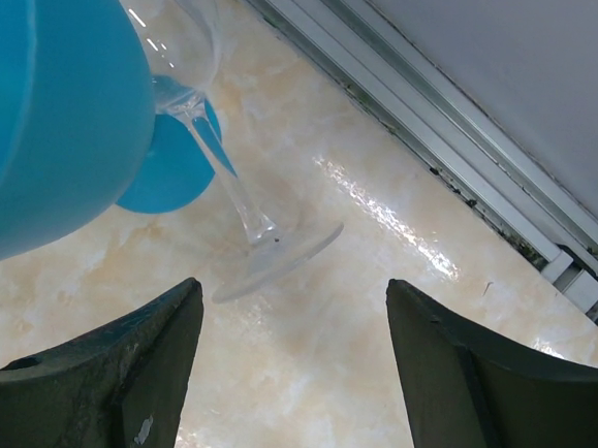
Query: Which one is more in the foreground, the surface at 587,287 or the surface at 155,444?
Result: The surface at 155,444
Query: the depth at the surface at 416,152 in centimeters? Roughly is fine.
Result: 24 cm
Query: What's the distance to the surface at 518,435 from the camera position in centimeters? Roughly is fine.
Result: 6 cm
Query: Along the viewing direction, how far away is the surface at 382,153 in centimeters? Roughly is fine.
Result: 22 cm
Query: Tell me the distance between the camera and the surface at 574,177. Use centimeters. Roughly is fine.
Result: 26 cm
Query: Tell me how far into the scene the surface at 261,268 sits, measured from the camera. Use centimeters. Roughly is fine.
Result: 22 cm
